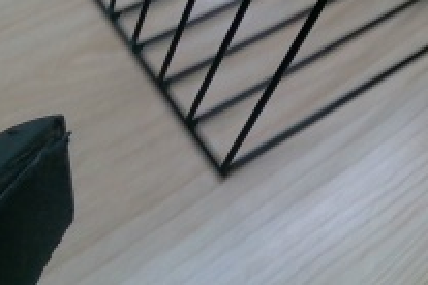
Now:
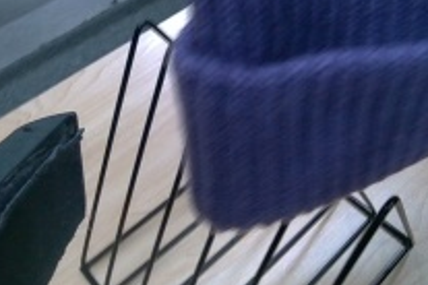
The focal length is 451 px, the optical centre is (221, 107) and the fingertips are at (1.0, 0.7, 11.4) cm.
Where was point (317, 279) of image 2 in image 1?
[359, 32]
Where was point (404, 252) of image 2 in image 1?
out of view
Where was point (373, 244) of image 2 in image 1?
out of view
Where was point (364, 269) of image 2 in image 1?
[418, 32]
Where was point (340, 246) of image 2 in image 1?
[393, 7]
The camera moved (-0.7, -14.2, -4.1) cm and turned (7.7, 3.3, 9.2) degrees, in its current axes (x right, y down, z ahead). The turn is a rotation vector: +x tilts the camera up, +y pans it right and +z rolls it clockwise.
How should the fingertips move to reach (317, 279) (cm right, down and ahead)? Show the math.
Match in image 1: (359, 32)
Lens distortion: small
With the camera's turn undone = (359, 32) rotated by (-7.7, -3.3, -9.2) degrees = (321, 75)
Shift in y = 75 − 279 = -204 px
Pixels from centre = 75 − 107 = -32 px
Depth = (focal length × move down − pixels from centre × move ahead) ÷ shift = (451 × (-14.2) − (-32) × (-4.1)) ÷ (-204) = (-6404.2 − 131.2) ÷ (-204) = -6535.4 ÷ (-204) = 32.0 cm
Right of the camera = (x − centre x) × depth ÷ focal length = (317 − 221) × 32.0 ÷ 451 = 6.8 cm
Down from the camera = (y − centre y) × depth ÷ focal length = (279 − 107) × 32.0 ÷ 451 = 12.2 cm
Offset = (right, down, depth) − fingertips = (6.8, 12.2, 32.0) − (1.0, 0.7, 11.4) = (5.8, 11.5, 20.6) cm
Between the fingers? no
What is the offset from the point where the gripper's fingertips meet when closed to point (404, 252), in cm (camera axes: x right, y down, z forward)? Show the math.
Match in image 1: out of view, so can't triangulate
Depth ≈ 32.8 cm
Right of the camera ≈ 13.4 cm
Down from the camera ≈ 10.7 cm
Offset = (right, down, depth) − fingertips = (13.4, 10.7, 32.8) − (1.0, 0.7, 11.4) = (12.4, 10.0, 21.4) cm
Between the fingers? no
